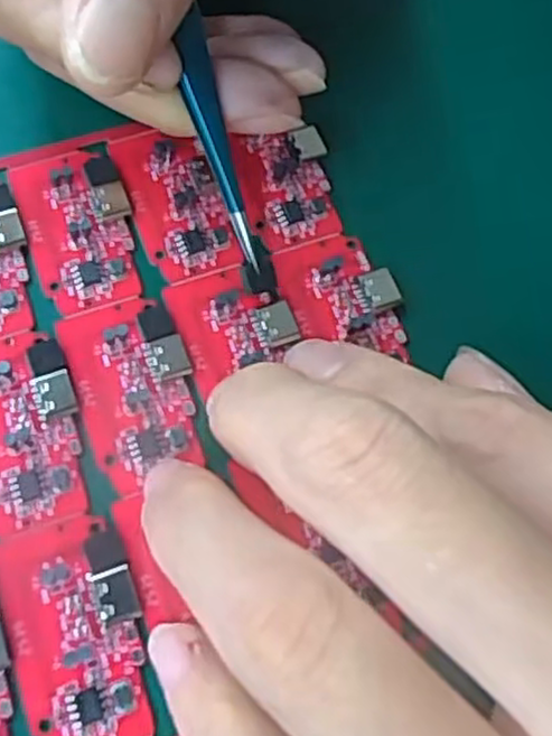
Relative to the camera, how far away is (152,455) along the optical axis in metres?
0.149

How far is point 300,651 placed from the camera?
3.68 inches

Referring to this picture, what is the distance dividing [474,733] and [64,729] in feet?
0.233

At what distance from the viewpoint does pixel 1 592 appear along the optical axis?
5.42 inches

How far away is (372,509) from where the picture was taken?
97mm

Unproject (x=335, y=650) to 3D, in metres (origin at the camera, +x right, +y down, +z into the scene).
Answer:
(0.006, 0.029, 0.093)

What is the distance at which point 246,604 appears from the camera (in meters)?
0.098

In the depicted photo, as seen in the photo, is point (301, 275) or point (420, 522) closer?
point (420, 522)

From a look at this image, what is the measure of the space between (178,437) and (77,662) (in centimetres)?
4.0

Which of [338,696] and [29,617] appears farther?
[29,617]

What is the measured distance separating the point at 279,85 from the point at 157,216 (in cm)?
3.7

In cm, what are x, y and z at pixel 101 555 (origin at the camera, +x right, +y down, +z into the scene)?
(-3.0, 3.1, 14.1)

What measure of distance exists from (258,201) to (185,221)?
0.054ft

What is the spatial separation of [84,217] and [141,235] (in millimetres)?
13

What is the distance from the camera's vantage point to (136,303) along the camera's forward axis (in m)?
0.157

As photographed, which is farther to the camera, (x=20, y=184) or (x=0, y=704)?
(x=20, y=184)

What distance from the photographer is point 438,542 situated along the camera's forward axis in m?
0.094

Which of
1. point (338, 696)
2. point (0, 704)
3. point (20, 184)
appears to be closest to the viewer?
point (338, 696)

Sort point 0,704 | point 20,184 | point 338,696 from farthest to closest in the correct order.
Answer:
point 20,184 > point 0,704 > point 338,696

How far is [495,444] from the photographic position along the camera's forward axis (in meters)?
0.118

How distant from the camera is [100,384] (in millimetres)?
151

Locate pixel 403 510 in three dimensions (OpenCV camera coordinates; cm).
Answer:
(1.4, 1.5, 9.6)

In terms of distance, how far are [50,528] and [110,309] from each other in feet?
0.138
